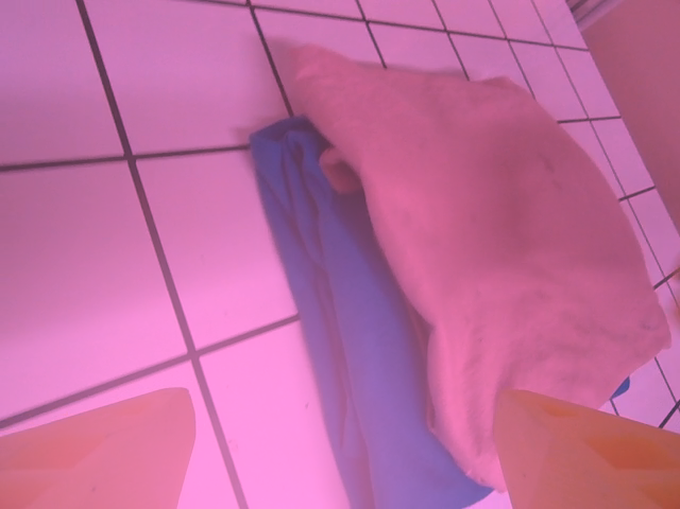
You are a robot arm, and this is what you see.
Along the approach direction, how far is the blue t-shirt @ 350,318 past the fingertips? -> 102mm
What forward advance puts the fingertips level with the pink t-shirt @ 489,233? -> 156mm
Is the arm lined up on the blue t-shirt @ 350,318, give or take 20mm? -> No
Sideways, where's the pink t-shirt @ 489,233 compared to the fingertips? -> Right by 86mm
